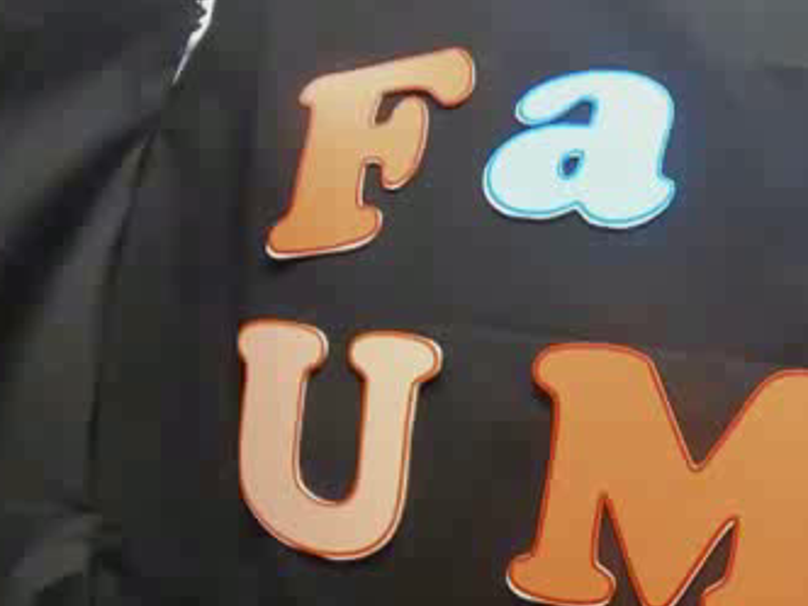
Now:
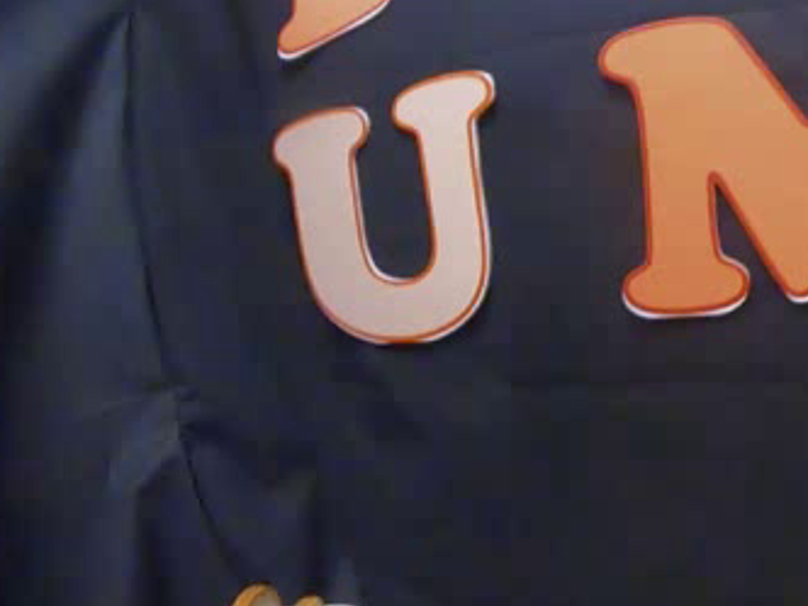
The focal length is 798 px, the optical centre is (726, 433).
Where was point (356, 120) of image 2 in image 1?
[317, 343]
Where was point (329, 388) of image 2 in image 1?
[232, 562]
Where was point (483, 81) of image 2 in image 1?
[432, 352]
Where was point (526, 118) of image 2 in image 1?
[460, 397]
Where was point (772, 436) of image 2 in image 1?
out of view
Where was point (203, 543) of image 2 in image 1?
out of view
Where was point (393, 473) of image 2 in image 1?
out of view
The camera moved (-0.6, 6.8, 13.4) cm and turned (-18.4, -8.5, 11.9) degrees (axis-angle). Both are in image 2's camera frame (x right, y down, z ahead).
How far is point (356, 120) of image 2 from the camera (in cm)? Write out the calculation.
In image 1: (317, 343)
Lens distortion: too large to triangulate
Depth ≈ 72.7 cm
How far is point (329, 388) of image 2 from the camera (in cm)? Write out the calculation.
In image 1: (232, 562)
Lens distortion: too large to triangulate
Depth ≈ 85.6 cm
